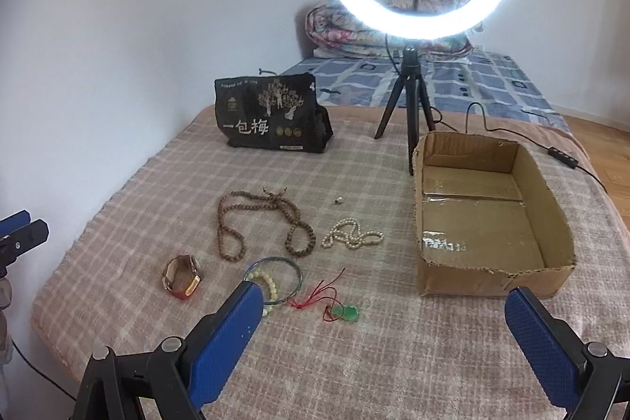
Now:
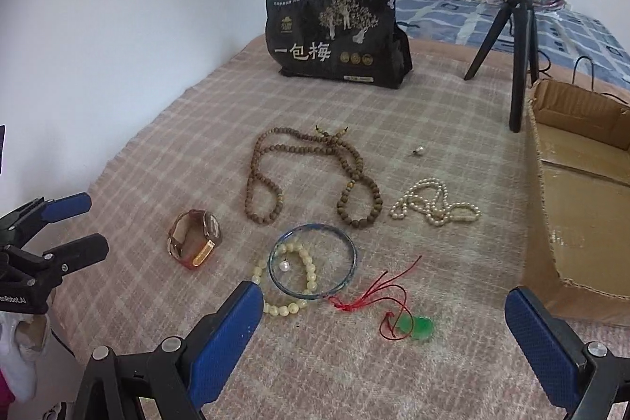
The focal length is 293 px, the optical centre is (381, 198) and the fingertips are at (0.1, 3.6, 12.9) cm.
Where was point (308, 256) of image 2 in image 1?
[269, 278]
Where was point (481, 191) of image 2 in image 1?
[385, 222]
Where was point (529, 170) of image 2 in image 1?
[417, 202]
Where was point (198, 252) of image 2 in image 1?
[188, 285]
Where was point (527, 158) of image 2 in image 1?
[418, 194]
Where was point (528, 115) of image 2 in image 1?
[413, 164]
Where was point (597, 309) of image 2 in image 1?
[464, 282]
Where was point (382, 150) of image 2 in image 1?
[312, 202]
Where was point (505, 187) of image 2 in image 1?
[402, 217]
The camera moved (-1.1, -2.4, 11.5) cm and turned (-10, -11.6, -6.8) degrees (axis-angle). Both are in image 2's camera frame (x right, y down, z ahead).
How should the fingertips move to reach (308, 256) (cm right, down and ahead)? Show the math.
Match in image 1: (269, 278)
Lens distortion: too large to triangulate
Depth: about 22.6 cm
Right of the camera: about -5.8 cm
Down from the camera: about 4.6 cm
From the fingertips = (right, down, depth) - fingertips = (-5.8, 4.6, 22.6) - (0.1, 3.6, 12.9) = (-5.9, 1.0, 9.7) cm
Between the fingers? no
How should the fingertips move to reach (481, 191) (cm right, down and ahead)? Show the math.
Match in image 1: (385, 222)
Lens distortion: too large to triangulate
Depth: about 26.2 cm
Right of the camera: about 9.3 cm
Down from the camera: about -0.7 cm
From the fingertips = (right, down, depth) - fingertips = (9.3, -0.7, 26.2) - (0.1, 3.6, 12.9) = (9.2, -4.3, 13.3) cm
Between the fingers? no
